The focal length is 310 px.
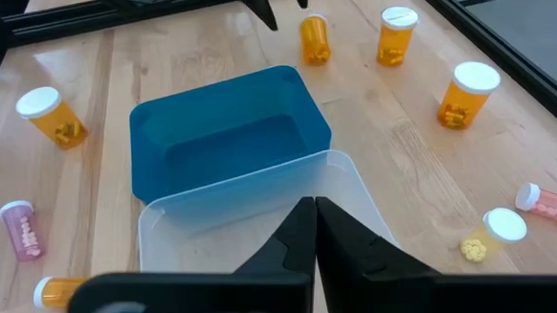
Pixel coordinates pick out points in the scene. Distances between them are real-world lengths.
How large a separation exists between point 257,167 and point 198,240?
100 mm

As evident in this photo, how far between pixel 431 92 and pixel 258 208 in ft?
0.89

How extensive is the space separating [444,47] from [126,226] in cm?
48.1

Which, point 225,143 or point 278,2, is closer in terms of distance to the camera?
point 225,143

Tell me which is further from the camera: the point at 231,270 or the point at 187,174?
the point at 187,174

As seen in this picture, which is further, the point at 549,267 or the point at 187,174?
the point at 187,174

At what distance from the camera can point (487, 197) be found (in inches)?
12.08

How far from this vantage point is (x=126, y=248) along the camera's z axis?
308mm

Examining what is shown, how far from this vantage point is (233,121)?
0.38 m

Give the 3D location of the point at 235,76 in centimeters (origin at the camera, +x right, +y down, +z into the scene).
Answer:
(-6.2, -11.7, 44.9)

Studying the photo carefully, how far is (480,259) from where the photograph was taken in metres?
0.27

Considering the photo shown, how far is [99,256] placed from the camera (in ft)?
1.00

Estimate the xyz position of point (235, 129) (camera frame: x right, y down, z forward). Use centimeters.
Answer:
(-5.3, -3.3, 38.7)

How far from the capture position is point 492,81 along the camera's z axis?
12.17 inches

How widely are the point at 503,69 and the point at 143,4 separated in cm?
57.8

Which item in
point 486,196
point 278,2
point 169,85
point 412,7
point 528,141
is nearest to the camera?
point 486,196

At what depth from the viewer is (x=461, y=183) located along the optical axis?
1.045 ft

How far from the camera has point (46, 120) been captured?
352 mm

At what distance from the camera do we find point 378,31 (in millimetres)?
485

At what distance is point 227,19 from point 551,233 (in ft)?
1.74

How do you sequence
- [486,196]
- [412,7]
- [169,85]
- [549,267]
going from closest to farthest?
[549,267] → [486,196] → [169,85] → [412,7]

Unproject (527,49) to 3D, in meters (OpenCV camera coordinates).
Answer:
(1.404, -0.604, 1.705)

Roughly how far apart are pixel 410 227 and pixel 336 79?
0.22 meters
